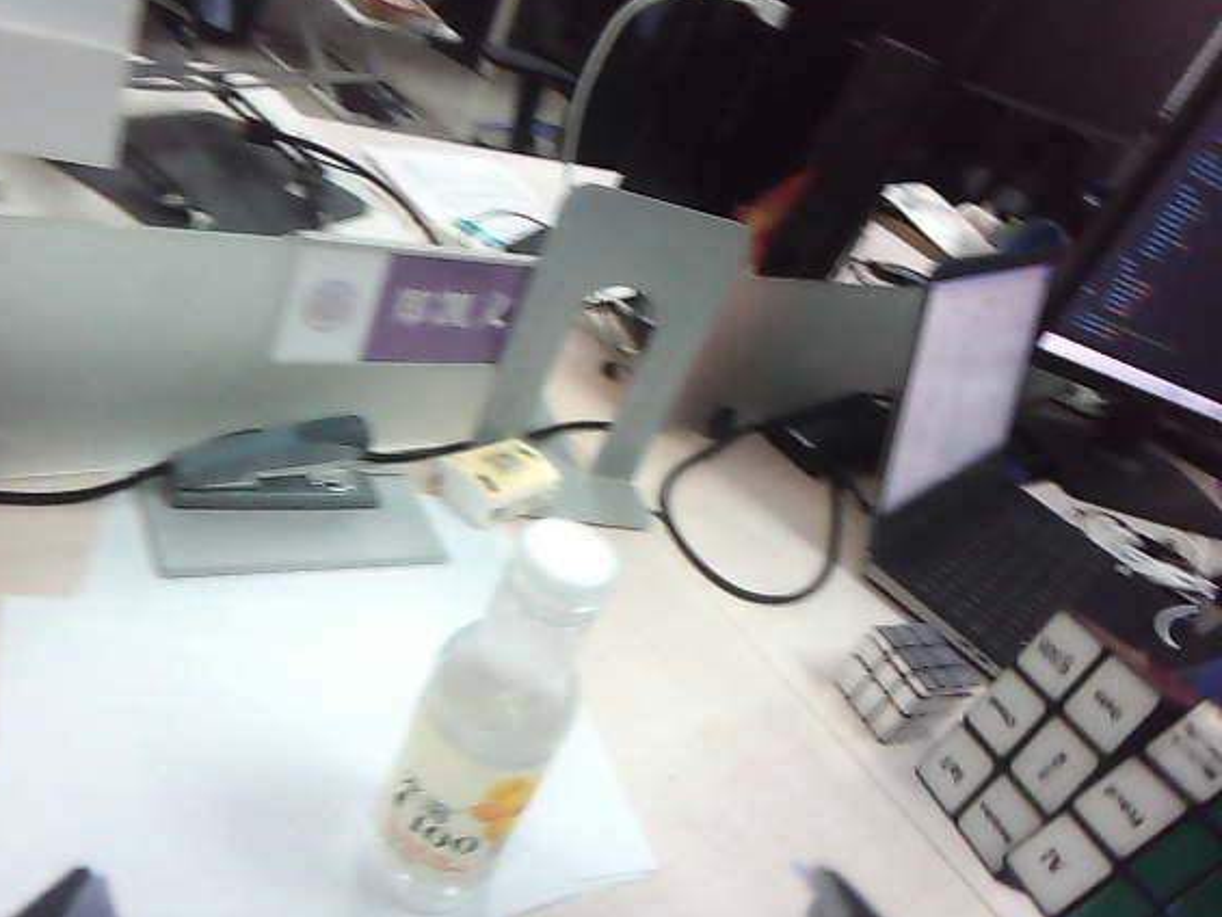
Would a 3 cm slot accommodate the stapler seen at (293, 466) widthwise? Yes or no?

No

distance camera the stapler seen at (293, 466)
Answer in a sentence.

The stapler seen at (293, 466) has a depth from the camera of 61.7 cm.

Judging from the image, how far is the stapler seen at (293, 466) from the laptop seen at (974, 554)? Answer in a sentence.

The actual distance between the stapler seen at (293, 466) and the laptop seen at (974, 554) is close to 63.0 cm.

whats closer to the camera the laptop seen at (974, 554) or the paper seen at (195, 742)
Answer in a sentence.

Looking at the laptop seen at (974, 554) and the paper seen at (195, 742), the camera sits closer to the paper.

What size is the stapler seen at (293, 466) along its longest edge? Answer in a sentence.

From one end to the other, the stapler seen at (293, 466) is roughly 11.3 cm.

